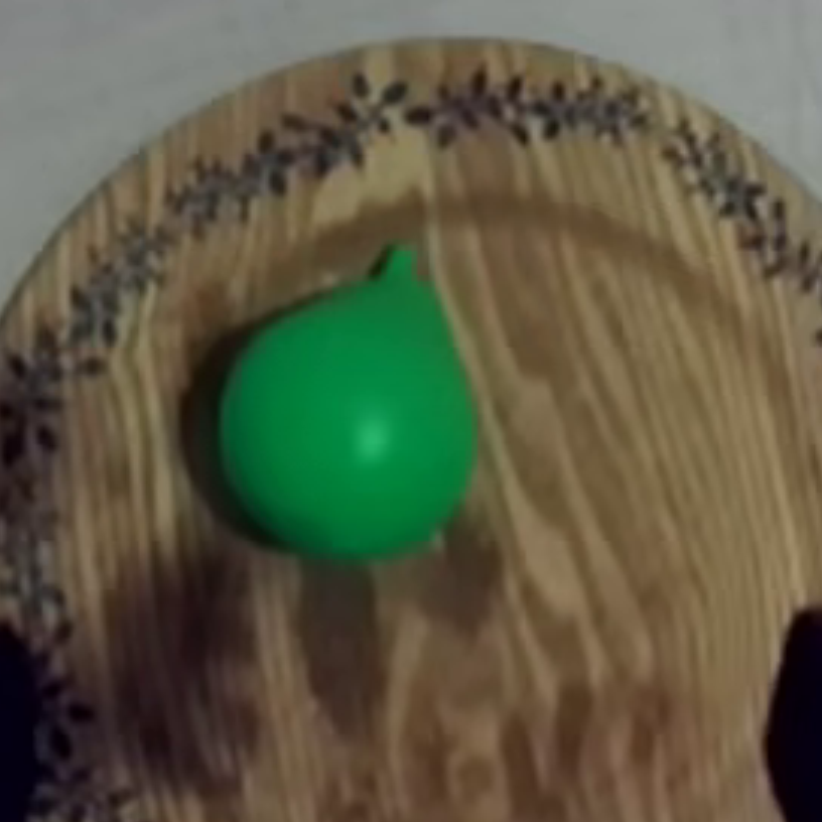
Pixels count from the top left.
Can you tell how far the pear is from the camera?
0.306 meters

Would you mind estimating how wide the pear is?
0.073 meters

Estimate depth: the board.
0.362 meters

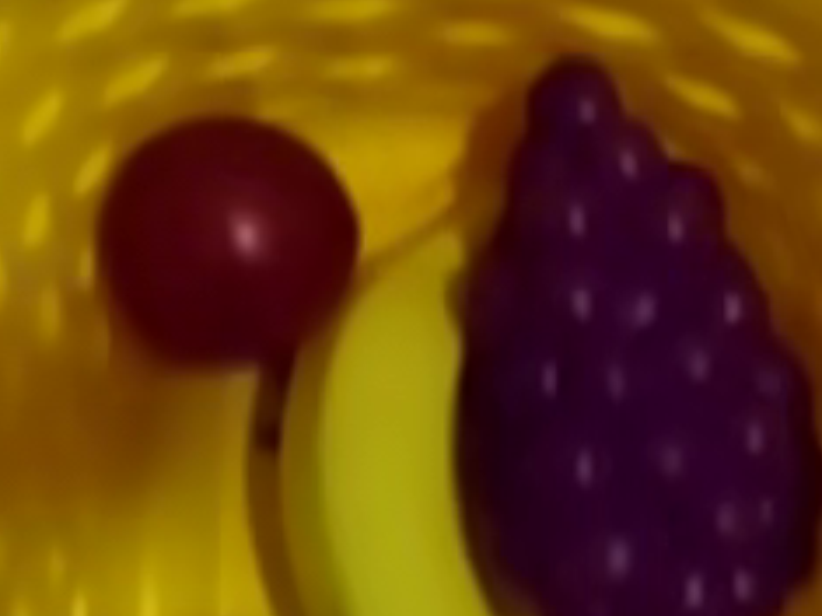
Can you tell how far the small red fruit is from the camera?
0.254 meters

Would you mind estimating how wide the small red fruit is?
0.053 meters

Estimate depth: the banana.
0.255 meters

